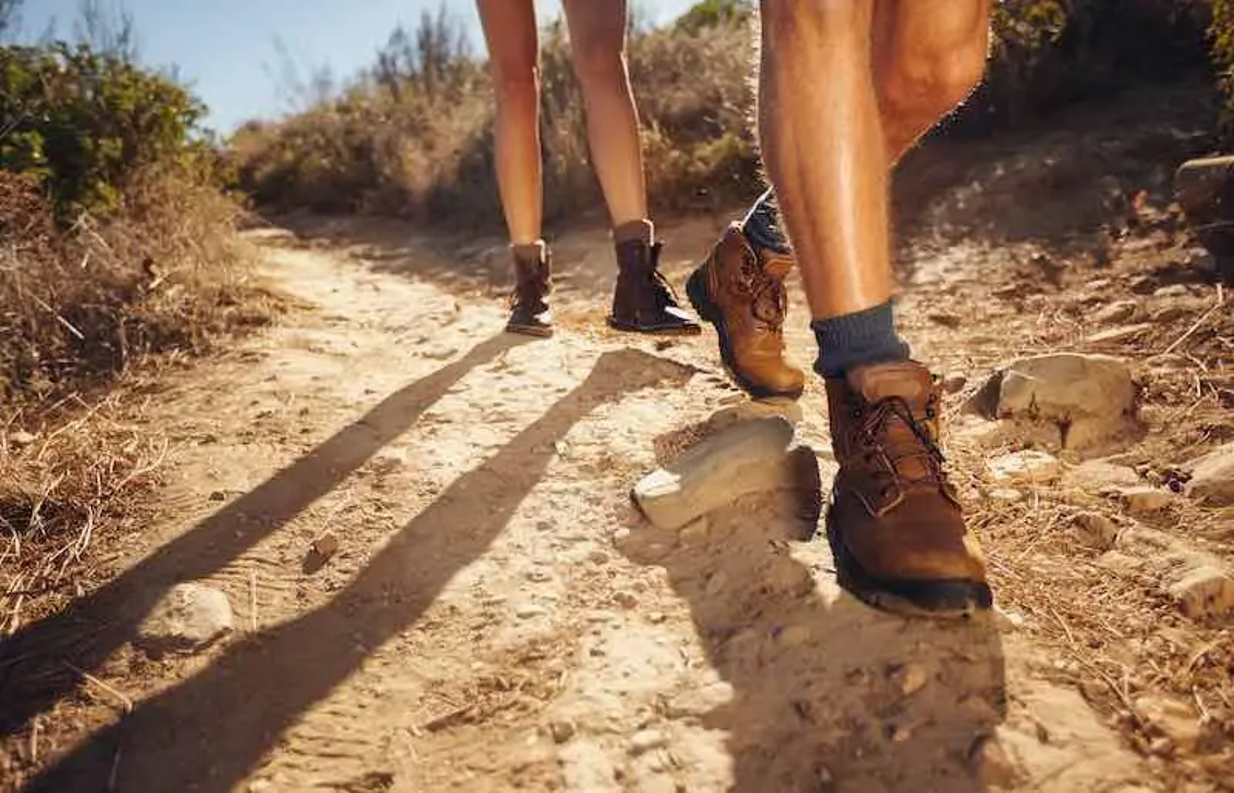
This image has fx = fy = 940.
**Say how far the hiking boot sole seen at (907, 591) is from the sock cuff seen at (858, 340). I need it in millimetres. Roughly is fine. Write numbers in words.**
two hundred four millimetres

**Is the hiking boot sole seen at (907, 591) or the rock seen at (1065, 400) the nearer one?**
the hiking boot sole

**Is the brown leather hiking boot seen at (898, 497) more than 200 millimetres in width?**
no

**depth from camera for the brown leather hiking boot seen at (898, 497)
I need it in millimetres. Roughly is fine. Write numbers in words.**
seven hundred thirty millimetres

**From the image, estimate how long the rock seen at (1065, 400) really is. I need it in millimetres. Roughly is fine. Write numbers in words.**
one hundred eighty-one millimetres

**What is the distance between the camera and the sock cuff seen at (858, 340)? I need it in millimetres. Roughly is fine. Write numbers in words.**
seven hundred sixty-five millimetres

